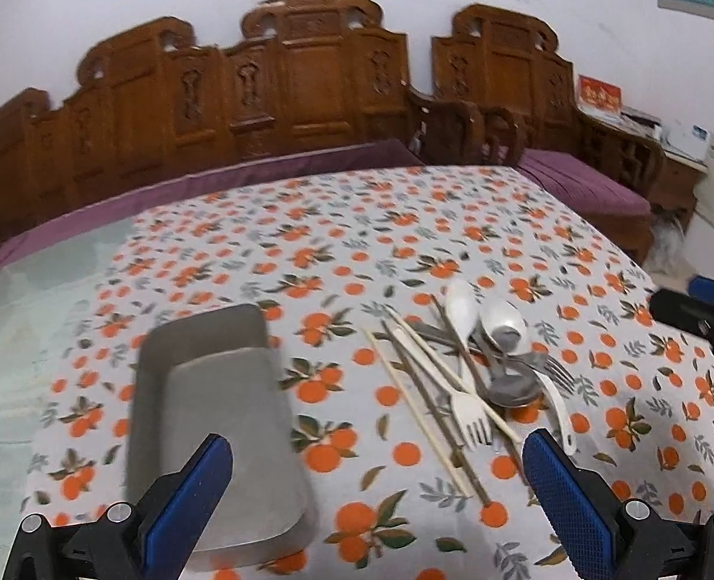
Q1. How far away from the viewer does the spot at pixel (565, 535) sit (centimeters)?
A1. 6.8 cm

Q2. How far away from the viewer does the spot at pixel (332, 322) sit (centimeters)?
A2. 37.0 cm

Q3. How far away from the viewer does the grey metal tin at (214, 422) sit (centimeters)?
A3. 27.4 cm

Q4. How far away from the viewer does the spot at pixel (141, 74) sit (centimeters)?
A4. 101.8 cm

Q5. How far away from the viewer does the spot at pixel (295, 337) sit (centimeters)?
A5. 35.4 cm

